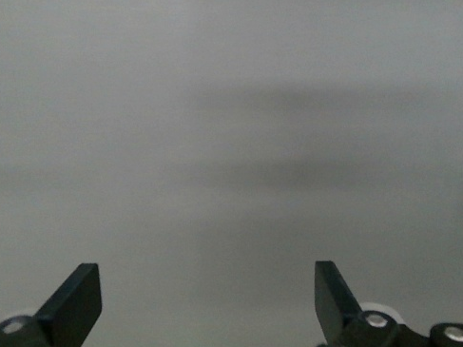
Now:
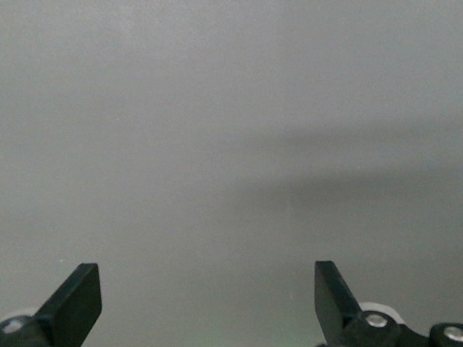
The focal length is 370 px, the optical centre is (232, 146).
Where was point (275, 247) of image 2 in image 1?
[172, 297]
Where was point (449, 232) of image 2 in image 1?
[369, 291]
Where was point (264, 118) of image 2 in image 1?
[163, 152]
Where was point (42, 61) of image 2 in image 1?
out of view
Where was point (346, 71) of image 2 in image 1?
[266, 106]
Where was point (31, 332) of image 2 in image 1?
on the gripper
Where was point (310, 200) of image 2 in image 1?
[215, 249]
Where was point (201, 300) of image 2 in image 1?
out of view
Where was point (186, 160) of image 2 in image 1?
[65, 194]
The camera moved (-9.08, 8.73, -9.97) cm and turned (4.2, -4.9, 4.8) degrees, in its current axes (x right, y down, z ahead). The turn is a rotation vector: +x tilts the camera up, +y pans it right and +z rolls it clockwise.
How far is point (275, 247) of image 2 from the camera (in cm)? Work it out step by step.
In image 1: (172, 297)
Lens distortion: small
With the camera's turn undone = (172, 297) rotated by (-4.2, 4.9, -4.8) degrees = (217, 331)
Disparity in y = 331 - 247 = 84 px
Pixels from centre = 331 - 146 = 185 px
Depth = (focal length * move down - pixels from centre * move ahead) / disparity = (370 * 8.73 - 185 * (-9.97)) / 84 = (3230.1 - (-1844.45)) / 84 = 5074.55 / 84 = 60.4 cm
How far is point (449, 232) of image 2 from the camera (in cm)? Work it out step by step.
In image 1: (369, 291)
Lens distortion: small
With the camera's turn undone = (369, 291) rotated by (-4.2, 4.9, -4.8) degrees = (425, 315)
Disparity in y = 315 - 232 = 83 px
Pixels from centre = 315 - 146 = 169 px
Depth = (focal length * move down - pixels from centre * move ahead) / disparity = (370 * 8.73 - 169 * (-9.97)) / 83 = (3230.1 - (-1684.93)) / 83 = 4915.03 / 83 = 59.2 cm
